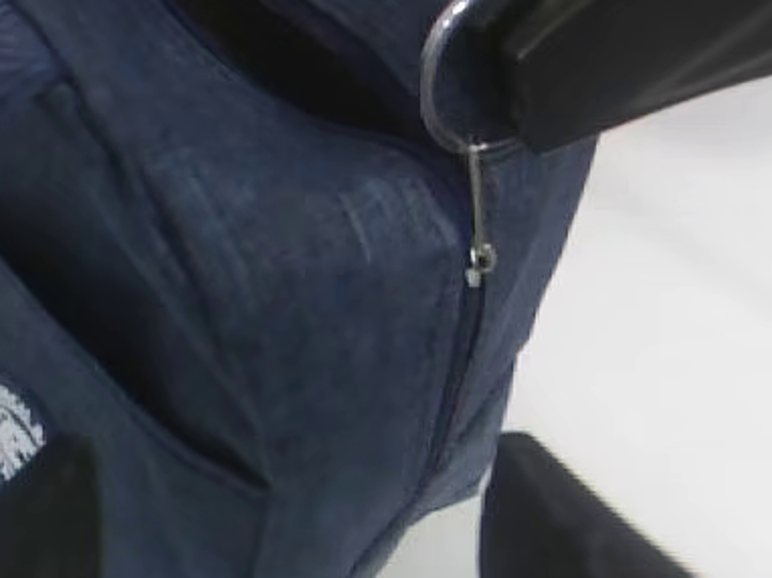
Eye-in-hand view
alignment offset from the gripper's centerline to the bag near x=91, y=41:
Left: 3.1 cm, up: 4.6 cm.
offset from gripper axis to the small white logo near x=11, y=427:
Left: 6.3 cm, down: 4.7 cm.
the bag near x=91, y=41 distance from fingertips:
7.8 cm.
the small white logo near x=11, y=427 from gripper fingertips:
12.3 cm.
